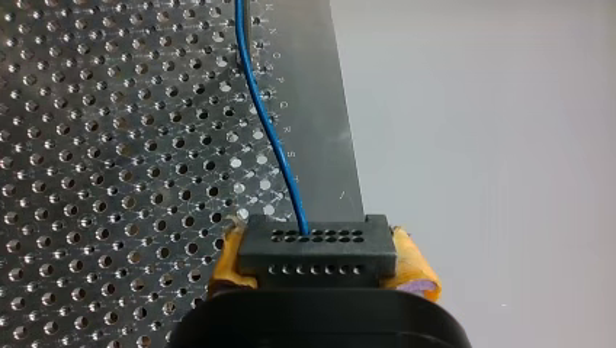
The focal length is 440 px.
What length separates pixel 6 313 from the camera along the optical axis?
301 millimetres

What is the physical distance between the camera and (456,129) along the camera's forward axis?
0.362 meters

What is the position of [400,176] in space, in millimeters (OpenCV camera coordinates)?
(73, -8, 352)

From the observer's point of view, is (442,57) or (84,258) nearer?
(84,258)

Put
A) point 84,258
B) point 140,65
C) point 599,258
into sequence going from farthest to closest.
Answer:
point 599,258
point 140,65
point 84,258

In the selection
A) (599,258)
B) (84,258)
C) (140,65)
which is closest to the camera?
(84,258)

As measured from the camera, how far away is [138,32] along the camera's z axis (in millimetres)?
335

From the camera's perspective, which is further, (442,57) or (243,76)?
(442,57)

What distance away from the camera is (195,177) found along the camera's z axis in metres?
0.329

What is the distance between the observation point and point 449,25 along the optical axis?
37.3 centimetres

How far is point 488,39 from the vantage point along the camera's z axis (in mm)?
375

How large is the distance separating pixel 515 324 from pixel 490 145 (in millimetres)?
145

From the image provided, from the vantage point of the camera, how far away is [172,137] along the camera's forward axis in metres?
0.328

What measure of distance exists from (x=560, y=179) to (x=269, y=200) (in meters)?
0.243

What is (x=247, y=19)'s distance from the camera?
341 mm

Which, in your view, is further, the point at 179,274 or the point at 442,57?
the point at 442,57

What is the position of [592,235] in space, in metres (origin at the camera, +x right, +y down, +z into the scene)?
(0.235, 0.041, 0.366)

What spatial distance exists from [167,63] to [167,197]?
0.104m

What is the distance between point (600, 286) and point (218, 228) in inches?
12.41

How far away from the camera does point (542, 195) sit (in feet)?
1.197

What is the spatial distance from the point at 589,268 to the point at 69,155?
42.0cm

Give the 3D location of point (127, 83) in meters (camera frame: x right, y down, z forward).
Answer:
(-0.138, -0.078, 0.331)

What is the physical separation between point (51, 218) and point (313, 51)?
23.0 cm
